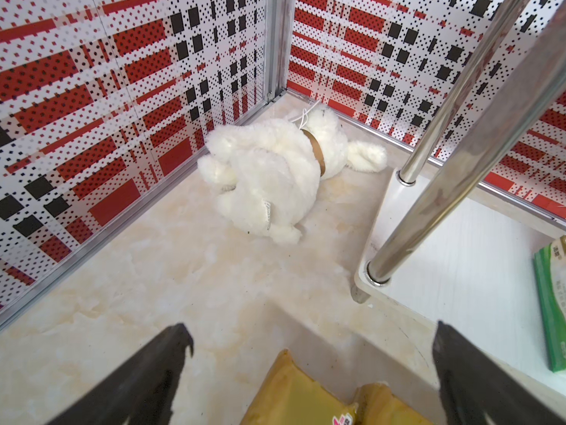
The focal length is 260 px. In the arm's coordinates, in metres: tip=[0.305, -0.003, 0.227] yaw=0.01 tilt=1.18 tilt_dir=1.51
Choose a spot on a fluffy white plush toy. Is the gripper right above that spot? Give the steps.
Fluffy white plush toy: pixel (273, 172)
Where the gripper would land: (272, 385)
Error right in the picture ≈ -0.017 m
Error up in the picture ≈ 0.183 m
Picture right, in the arm's axes = (cos(yaw), sin(yaw)) = (cos(0.01), sin(0.01)) = (1.000, 0.010)
Picture up, in the arm's axes = (-sin(yaw), cos(yaw)) = (-0.010, 1.000)
Move = error right × picture right + error up × picture up = -0.017 × (1.000, 0.010) + 0.183 × (-0.010, 1.000) = (-0.019, 0.183) m
New position = tip + move = (0.305, -0.003) + (-0.019, 0.183) = (0.286, 0.180) m
Length of the move = √((-0.019)² + 0.183²) = 0.184 m
Lined up (within 0.02 m)? 0.184 ≥ 0.02, so no
